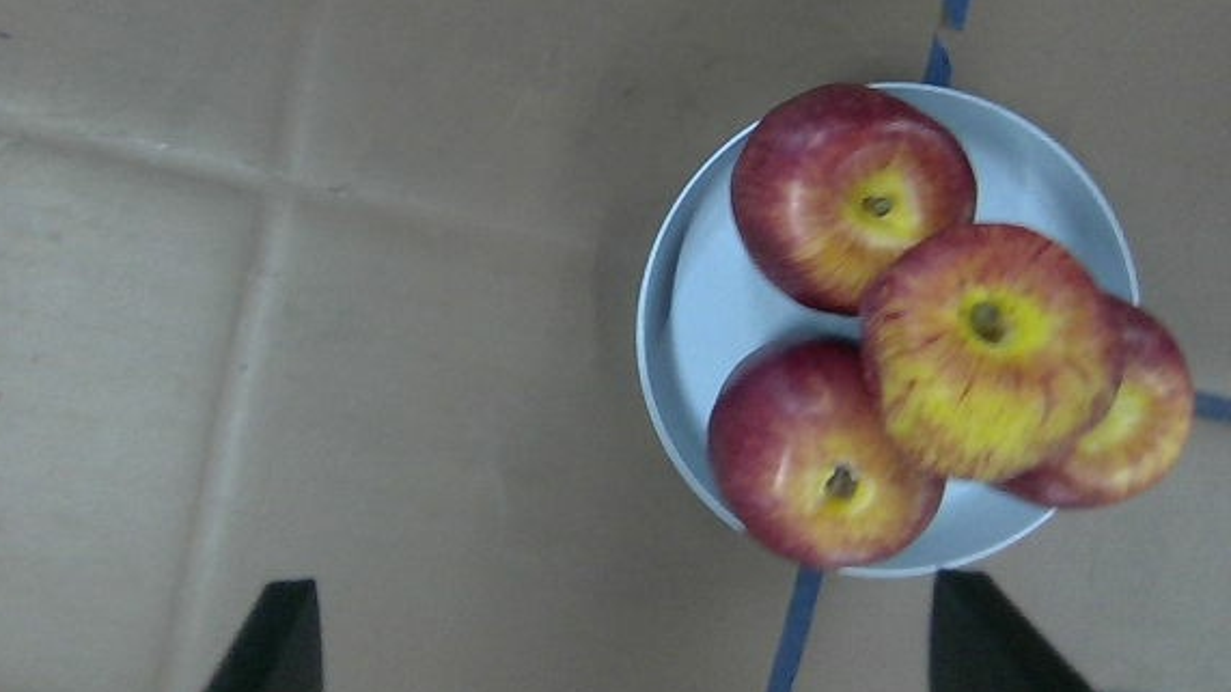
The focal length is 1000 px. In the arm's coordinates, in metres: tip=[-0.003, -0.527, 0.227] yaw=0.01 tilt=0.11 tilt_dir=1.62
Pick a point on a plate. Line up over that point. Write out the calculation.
Plate: pixel (710, 311)
Going straight down, the gripper lands at: (585, 389)
Error right in the picture ~ 0.048 m
Error up in the picture ~ 0.030 m
Picture right, in the arm's axes = (cos(yaw), sin(yaw)) = (cos(0.01), sin(0.01)) = (1.000, 0.010)
Picture up, in the arm's axes = (-sin(yaw), cos(yaw)) = (-0.010, 1.000)
Move = error right * picture right + error up * picture up = 0.048 * (1.000, 0.010) + 0.030 * (-0.010, 1.000) = (0.048, 0.030) m
Target = tip + move = (-0.003, -0.527) + (0.048, 0.030) = (0.045, -0.497) m
Length of the move = sqrt(0.048**2 + 0.030**2) = 0.057 m
Lined up already (within 0.02 m)? 0.057 >= 0.02, so no
